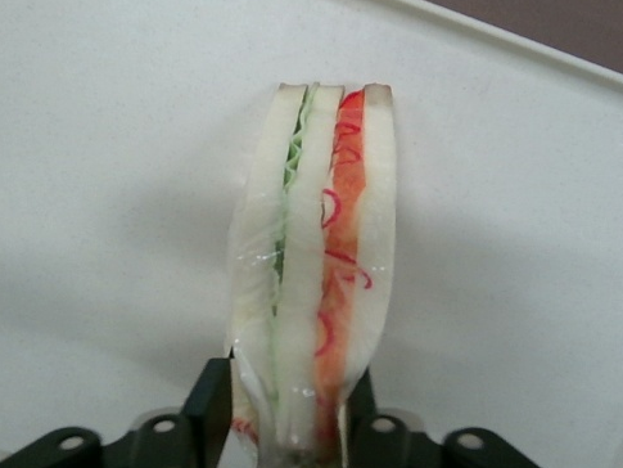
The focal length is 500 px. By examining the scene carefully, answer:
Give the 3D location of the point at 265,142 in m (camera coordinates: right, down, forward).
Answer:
(-0.016, -0.033, 0.179)

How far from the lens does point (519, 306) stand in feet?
0.741

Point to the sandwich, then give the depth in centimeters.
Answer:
(312, 255), 15.2 centimeters

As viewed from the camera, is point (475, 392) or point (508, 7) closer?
point (508, 7)

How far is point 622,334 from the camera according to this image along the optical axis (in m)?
0.229

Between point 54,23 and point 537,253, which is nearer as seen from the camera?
point 54,23

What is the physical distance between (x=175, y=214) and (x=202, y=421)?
0.365ft

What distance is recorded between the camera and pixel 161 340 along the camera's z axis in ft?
0.753

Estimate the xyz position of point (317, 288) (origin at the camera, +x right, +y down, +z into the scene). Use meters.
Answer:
(0.002, 0.016, 0.147)

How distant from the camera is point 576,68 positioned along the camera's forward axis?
202mm

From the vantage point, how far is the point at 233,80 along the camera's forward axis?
0.204 metres

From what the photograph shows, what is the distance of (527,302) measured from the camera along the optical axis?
0.740 feet

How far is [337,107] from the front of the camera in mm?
192

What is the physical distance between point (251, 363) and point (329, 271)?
34mm

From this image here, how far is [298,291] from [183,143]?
9.7 centimetres

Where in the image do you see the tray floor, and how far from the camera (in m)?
[68,165], 0.211 m

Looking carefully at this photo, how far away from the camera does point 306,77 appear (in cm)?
20.3

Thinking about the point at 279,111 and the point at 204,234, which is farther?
the point at 204,234

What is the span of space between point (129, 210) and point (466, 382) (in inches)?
6.80
